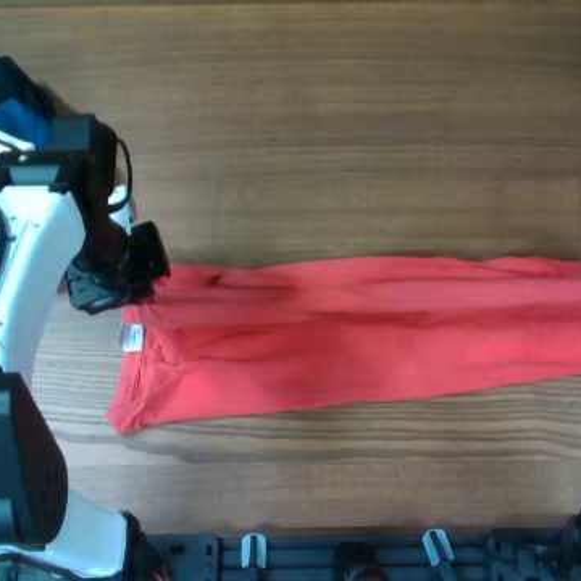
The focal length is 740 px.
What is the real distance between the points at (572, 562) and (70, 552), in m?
0.470
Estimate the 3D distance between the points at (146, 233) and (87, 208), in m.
0.153
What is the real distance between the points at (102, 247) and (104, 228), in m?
0.019
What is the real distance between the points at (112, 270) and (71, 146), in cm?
12.1
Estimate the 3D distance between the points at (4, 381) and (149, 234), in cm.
34.3
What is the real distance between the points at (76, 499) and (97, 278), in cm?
21.7
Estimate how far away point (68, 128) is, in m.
0.661
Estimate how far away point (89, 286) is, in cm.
74.0
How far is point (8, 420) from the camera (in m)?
0.422
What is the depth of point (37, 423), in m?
0.453
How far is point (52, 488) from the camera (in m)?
0.473
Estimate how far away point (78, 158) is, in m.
0.581
